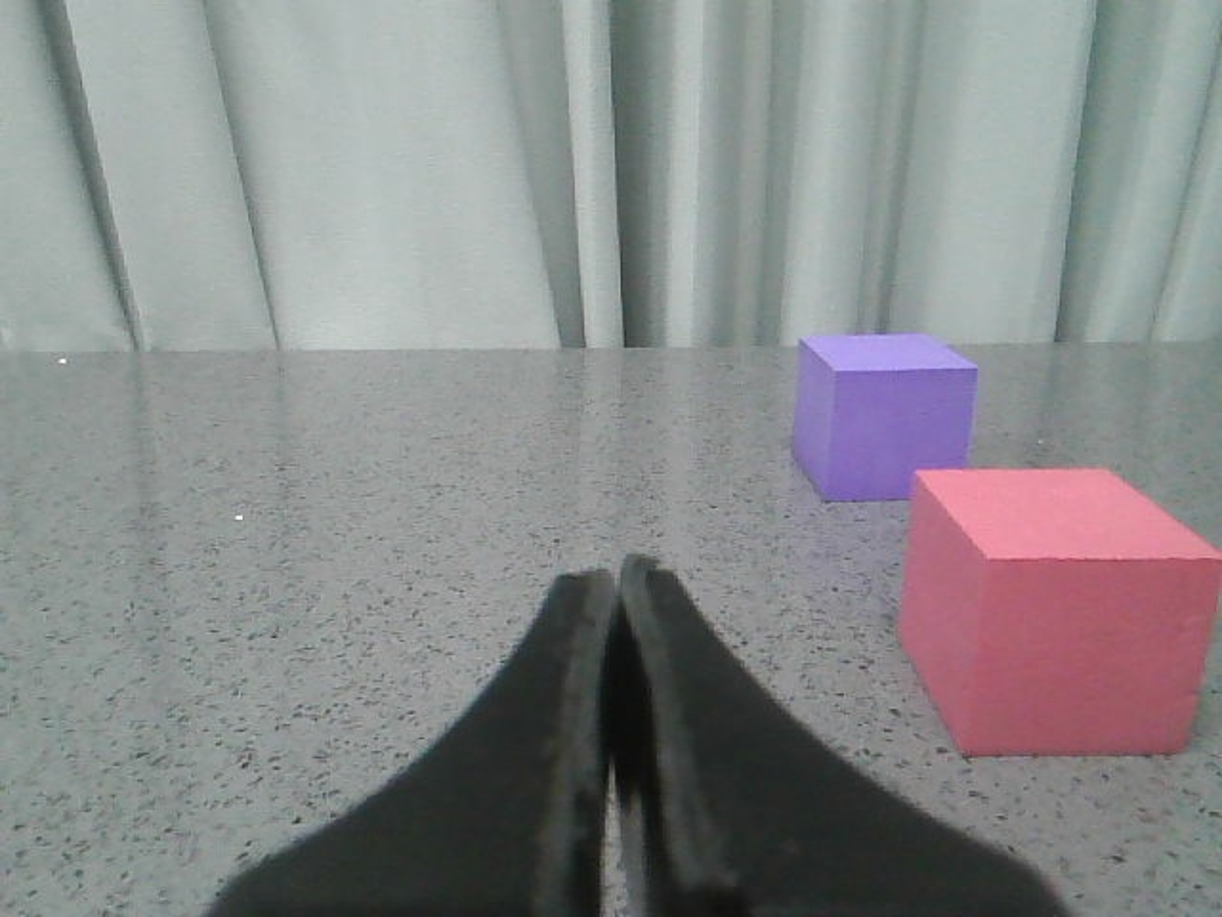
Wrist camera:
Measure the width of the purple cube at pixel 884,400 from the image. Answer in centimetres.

My estimate is 7.9 cm.

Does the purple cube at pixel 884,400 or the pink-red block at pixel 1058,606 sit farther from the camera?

The purple cube, it's more distant.

